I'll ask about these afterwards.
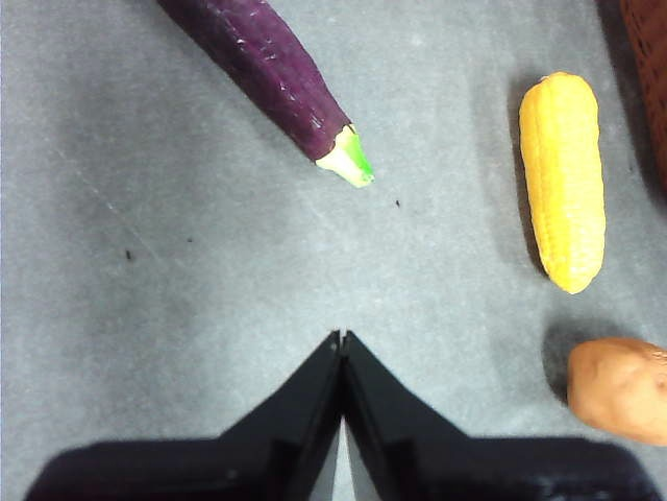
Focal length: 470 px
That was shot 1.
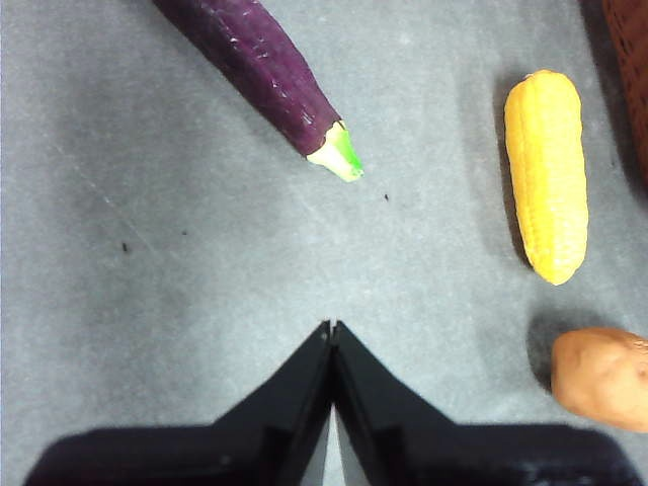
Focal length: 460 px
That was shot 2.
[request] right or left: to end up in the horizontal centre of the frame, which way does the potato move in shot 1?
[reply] left
